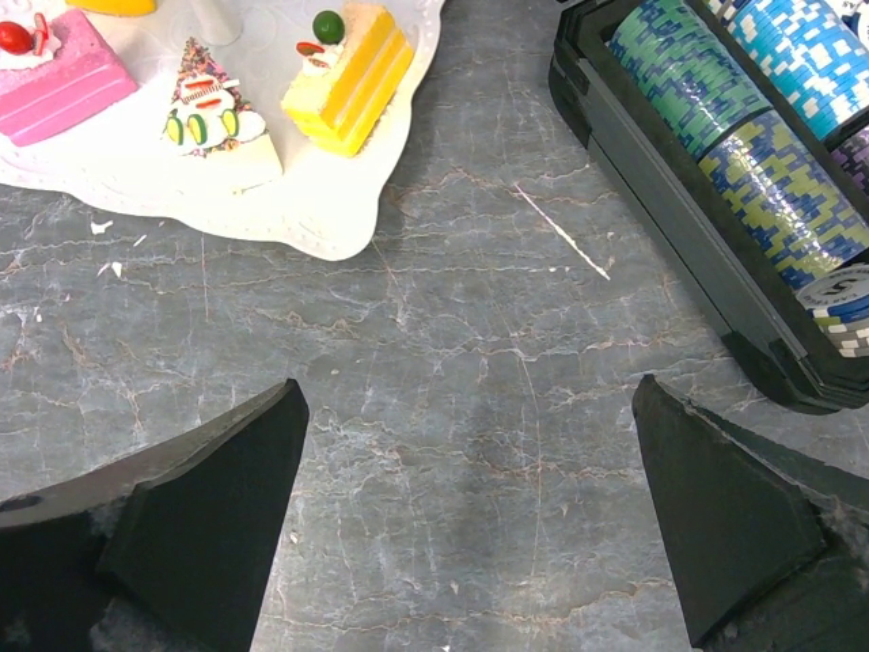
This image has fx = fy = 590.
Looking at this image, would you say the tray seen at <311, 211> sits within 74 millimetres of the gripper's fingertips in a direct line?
no

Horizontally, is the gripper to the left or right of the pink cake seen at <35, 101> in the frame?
right

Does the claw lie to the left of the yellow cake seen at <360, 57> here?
no

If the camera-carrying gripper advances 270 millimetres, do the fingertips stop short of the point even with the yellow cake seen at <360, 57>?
no

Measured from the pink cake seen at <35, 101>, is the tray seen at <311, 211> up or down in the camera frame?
down

